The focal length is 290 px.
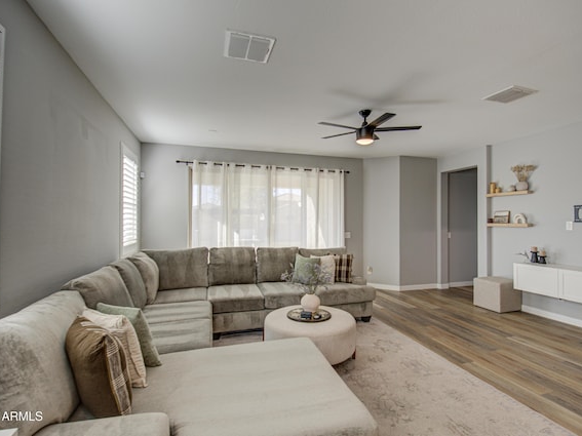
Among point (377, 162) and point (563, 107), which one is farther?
point (377, 162)

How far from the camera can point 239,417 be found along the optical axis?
129cm

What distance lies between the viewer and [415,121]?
372 centimetres

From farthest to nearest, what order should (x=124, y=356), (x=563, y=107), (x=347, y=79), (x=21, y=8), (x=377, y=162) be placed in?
(x=377, y=162) → (x=563, y=107) → (x=347, y=79) → (x=21, y=8) → (x=124, y=356)

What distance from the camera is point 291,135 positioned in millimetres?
4436

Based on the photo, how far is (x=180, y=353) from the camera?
6.33 ft

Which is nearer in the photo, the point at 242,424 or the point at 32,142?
the point at 242,424

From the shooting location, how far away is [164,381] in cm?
159

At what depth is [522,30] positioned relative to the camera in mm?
1895

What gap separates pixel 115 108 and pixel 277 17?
2489 millimetres

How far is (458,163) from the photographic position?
17.7 feet

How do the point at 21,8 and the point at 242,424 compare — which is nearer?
the point at 242,424

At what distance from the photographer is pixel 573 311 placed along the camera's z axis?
373cm

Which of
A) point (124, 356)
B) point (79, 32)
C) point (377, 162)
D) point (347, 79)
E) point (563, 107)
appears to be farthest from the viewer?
point (377, 162)

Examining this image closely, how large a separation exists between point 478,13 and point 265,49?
55.8 inches

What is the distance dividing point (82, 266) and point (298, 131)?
303 centimetres

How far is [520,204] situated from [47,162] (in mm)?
5706

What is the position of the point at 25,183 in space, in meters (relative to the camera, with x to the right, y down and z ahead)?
(-1.58, -0.21, 1.78)

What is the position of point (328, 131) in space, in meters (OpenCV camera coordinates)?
(0.56, -1.25, 4.21)

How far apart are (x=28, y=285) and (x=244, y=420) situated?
1.59m

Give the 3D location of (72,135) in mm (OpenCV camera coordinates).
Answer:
(-1766, -664, 2413)

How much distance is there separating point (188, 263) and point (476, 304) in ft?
14.6

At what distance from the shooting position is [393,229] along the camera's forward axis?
18.7ft
